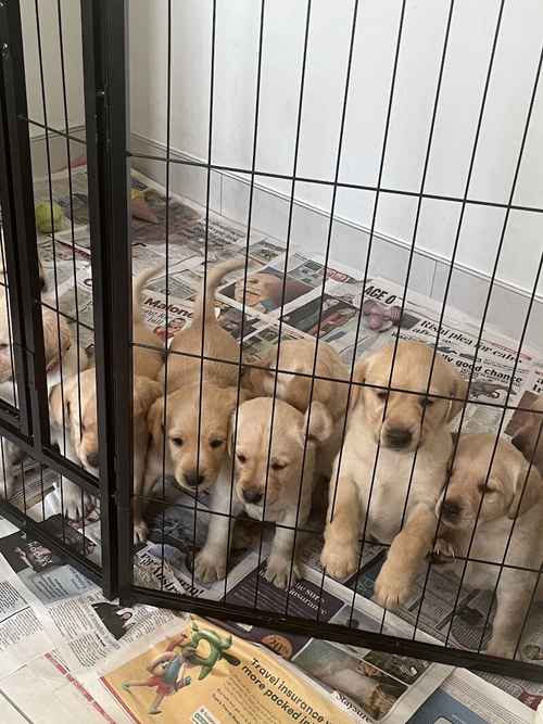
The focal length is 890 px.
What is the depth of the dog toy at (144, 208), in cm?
146.7
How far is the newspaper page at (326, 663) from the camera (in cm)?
129.4
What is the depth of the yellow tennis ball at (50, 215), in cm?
156.2
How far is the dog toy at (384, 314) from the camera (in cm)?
168.8
